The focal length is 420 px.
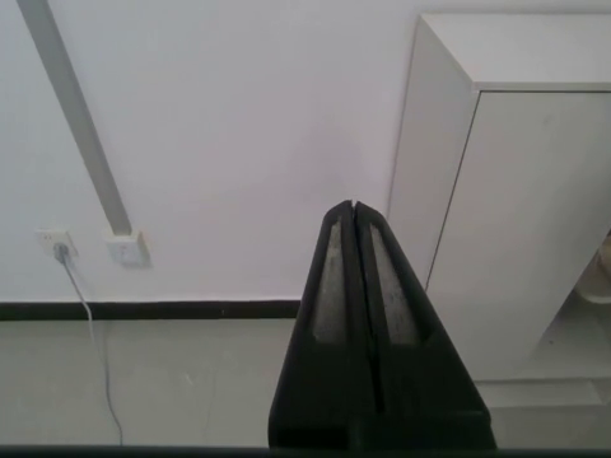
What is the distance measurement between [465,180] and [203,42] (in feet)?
1.511

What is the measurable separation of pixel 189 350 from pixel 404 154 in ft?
2.393

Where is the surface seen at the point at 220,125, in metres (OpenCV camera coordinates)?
(-0.153, -0.188, 0.764)

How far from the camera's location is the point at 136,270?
101.3 centimetres

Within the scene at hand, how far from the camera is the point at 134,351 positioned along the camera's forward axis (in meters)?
1.071

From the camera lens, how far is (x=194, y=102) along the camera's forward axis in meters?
0.734

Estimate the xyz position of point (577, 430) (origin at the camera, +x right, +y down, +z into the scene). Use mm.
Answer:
(627, 466, 927)

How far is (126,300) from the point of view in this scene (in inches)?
42.67

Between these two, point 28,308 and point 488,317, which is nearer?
point 488,317

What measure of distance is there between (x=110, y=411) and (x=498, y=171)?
0.970m

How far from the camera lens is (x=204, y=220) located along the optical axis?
0.913 m

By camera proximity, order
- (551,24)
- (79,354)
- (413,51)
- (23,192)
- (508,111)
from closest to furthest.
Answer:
(508,111), (551,24), (413,51), (23,192), (79,354)

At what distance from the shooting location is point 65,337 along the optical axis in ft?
3.600

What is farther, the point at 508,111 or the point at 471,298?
the point at 471,298

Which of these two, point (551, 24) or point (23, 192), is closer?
point (551, 24)

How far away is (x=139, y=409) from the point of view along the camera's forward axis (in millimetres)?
974

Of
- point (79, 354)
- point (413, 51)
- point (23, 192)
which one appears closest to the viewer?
point (413, 51)

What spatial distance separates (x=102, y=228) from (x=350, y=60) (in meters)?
0.632

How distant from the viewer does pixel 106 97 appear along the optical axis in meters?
0.726

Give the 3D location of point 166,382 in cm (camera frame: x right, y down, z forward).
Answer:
(-33.8, 37.3, 101.5)

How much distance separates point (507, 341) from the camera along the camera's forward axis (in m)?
0.760

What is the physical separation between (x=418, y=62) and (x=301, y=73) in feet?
0.630

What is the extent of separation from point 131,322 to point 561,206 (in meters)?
1.040
